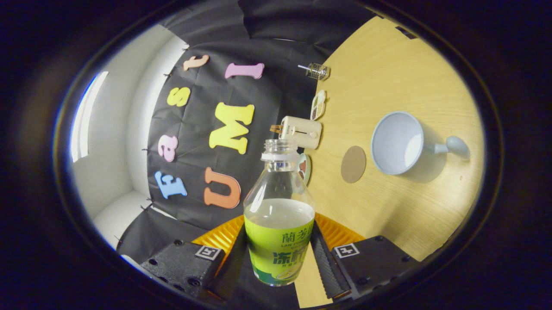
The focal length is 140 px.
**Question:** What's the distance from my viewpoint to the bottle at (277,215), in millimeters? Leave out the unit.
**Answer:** 89

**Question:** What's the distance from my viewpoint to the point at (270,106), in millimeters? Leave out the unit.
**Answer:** 794

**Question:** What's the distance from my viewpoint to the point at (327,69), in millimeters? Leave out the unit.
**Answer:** 494

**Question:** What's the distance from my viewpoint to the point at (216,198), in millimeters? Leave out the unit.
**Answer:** 888

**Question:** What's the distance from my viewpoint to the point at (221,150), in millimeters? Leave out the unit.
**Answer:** 848

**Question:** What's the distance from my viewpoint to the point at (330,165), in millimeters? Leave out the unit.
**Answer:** 442

